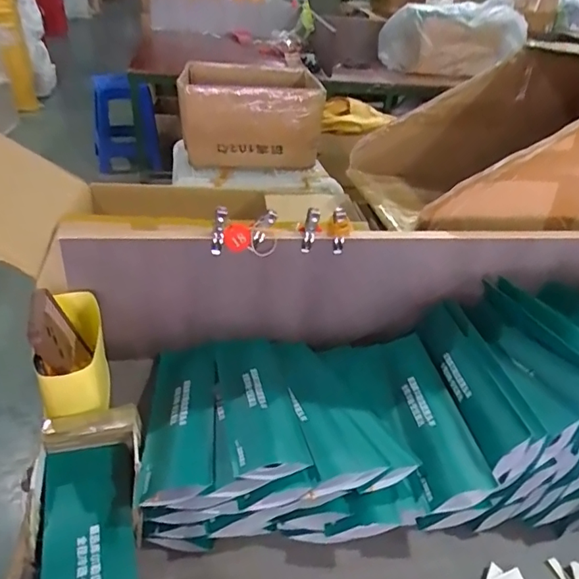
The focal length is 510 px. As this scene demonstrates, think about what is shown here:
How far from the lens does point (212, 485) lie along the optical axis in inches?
18.72

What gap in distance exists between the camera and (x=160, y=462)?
0.515 metres

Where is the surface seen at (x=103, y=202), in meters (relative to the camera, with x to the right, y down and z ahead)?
(-0.390, -0.183, 1.064)

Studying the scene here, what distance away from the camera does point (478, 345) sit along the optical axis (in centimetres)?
63.5

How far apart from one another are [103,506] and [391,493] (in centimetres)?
28.8

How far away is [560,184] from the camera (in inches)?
29.86

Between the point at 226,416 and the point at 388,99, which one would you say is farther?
the point at 388,99

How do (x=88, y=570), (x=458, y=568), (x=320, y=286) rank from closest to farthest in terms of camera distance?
(x=88, y=570), (x=458, y=568), (x=320, y=286)

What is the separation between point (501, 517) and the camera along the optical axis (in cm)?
53.6

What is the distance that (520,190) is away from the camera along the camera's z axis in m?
0.754

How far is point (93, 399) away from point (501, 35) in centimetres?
244.8

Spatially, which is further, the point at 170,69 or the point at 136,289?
the point at 170,69

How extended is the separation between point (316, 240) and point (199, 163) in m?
0.669

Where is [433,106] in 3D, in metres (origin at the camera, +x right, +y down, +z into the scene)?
(0.285, -0.361, 1.001)

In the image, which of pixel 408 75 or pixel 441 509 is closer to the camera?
pixel 441 509

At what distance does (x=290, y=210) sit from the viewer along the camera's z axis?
1.087m

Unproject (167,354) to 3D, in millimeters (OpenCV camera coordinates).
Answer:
(-170, 91, 706)

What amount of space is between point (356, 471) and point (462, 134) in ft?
2.619

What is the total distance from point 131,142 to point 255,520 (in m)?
2.610

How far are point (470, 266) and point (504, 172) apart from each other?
0.145 meters

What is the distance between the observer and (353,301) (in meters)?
0.723

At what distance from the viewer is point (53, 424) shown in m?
0.552

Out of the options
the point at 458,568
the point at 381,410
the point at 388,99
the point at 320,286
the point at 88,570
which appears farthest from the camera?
the point at 388,99
